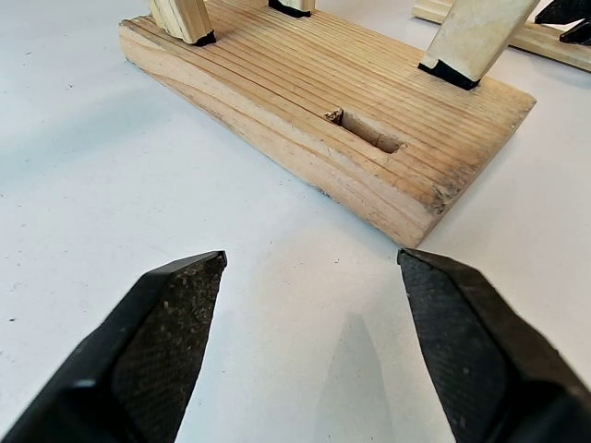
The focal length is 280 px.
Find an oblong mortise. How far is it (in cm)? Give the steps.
Location: (360, 125)
Endpoints: (335, 111), (400, 148)
Size in pixels = √((400 − 335)² + (148 − 111)²) = 75 px
Real size ≈ 4.0 cm
Distance = focal length × real size ÷ size in pixels = 280 × 4.0 ÷ 75 = 14.9 cm
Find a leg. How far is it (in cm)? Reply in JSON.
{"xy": [183, 18], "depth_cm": 16.4}
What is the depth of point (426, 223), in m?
0.12
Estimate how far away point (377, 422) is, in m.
0.10
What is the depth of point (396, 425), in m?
0.10
